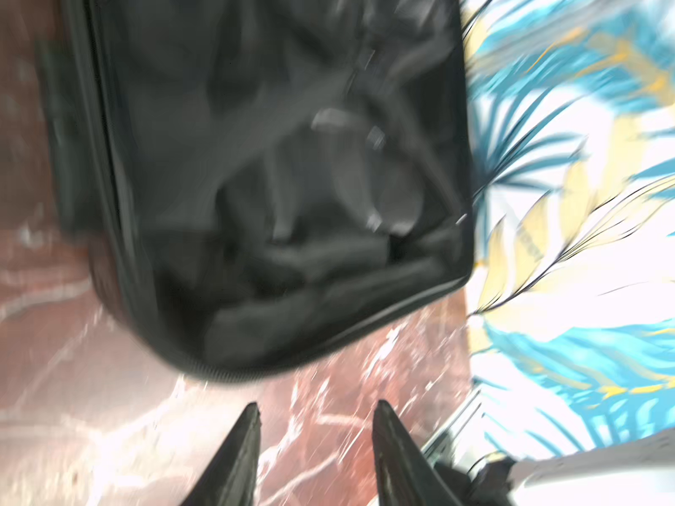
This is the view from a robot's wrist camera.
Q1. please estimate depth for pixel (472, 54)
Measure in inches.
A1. Roughly 27.6 inches.

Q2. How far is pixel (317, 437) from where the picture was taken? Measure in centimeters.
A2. Roughly 31.8 centimeters.

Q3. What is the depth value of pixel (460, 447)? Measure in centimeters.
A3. Pixel (460, 447) sits about 62.4 centimeters away.

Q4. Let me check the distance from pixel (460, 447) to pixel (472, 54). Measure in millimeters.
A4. Roughly 838 millimeters in a straight line.

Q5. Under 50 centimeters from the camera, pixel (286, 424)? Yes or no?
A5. yes

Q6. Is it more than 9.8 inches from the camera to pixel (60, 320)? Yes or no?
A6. no

